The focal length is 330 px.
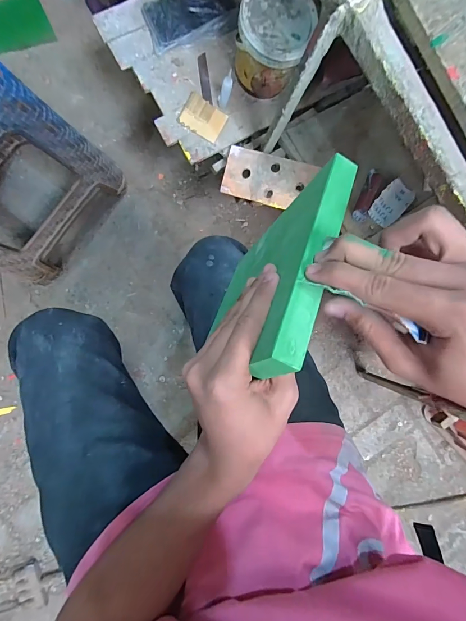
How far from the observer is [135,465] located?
35.2cm

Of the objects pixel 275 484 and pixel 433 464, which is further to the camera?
pixel 433 464

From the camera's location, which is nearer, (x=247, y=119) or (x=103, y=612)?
(x=103, y=612)

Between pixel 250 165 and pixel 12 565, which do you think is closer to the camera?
pixel 250 165

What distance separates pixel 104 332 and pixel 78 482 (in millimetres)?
191

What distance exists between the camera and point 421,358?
193 millimetres

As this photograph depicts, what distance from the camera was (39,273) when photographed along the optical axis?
2.661 ft

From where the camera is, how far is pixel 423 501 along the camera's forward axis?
107.2 cm

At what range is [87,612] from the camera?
0.26m

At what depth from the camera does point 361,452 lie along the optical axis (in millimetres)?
1036

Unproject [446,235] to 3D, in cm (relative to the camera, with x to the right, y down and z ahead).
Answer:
(11.9, -4.2, 18.6)

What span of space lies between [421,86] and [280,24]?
308 millimetres

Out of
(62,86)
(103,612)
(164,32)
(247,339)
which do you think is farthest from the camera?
(62,86)

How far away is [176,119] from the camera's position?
0.64m

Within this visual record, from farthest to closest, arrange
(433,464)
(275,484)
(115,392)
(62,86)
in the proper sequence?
(433,464) > (62,86) > (115,392) > (275,484)

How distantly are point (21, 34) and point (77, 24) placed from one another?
14.4cm

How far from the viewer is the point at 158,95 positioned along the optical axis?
626 mm

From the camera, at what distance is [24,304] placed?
89.6cm

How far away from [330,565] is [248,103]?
0.74 meters

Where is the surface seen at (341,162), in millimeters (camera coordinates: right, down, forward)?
(82, -112, 254)

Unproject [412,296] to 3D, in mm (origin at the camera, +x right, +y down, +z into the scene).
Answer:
(94, -7, 174)

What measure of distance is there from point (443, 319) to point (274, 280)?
0.10 m

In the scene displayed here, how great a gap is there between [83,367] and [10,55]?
929mm
